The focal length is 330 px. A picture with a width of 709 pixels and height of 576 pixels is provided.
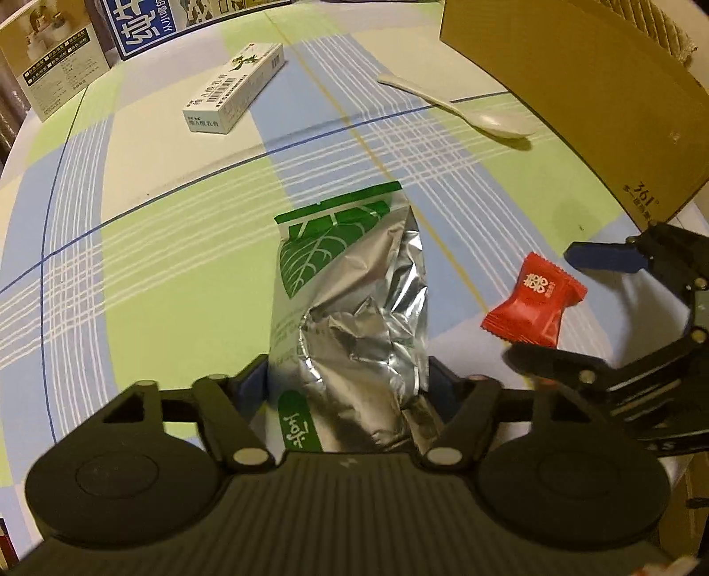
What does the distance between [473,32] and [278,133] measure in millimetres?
254

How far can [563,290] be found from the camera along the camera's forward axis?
0.157m

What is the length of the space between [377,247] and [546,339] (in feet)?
0.344

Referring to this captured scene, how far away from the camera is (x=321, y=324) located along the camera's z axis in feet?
0.385

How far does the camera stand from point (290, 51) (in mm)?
301

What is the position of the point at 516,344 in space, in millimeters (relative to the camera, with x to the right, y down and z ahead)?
(88, 32, 156)

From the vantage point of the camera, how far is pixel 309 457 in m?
0.061

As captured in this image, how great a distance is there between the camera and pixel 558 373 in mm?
129

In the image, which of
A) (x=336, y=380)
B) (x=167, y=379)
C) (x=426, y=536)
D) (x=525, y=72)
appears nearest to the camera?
(x=426, y=536)

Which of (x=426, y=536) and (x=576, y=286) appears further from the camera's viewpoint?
(x=576, y=286)

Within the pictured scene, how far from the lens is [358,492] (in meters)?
0.052

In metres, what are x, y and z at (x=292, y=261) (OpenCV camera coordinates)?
(-0.025, -0.010, 0.147)

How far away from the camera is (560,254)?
19.6 cm

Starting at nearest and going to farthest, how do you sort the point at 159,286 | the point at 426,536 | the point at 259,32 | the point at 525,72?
the point at 426,536 < the point at 159,286 < the point at 525,72 < the point at 259,32

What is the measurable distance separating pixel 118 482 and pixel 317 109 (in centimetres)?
28.0

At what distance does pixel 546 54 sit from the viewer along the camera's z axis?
209 millimetres

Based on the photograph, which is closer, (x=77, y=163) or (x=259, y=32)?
(x=77, y=163)

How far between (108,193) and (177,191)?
0.074 metres

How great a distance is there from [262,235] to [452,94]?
22.7cm

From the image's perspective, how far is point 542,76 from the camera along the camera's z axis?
22.9 centimetres

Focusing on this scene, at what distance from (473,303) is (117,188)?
281 mm

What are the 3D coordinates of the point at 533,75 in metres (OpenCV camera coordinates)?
(0.180, -0.202, 0.239)

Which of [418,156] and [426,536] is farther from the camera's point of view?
[418,156]
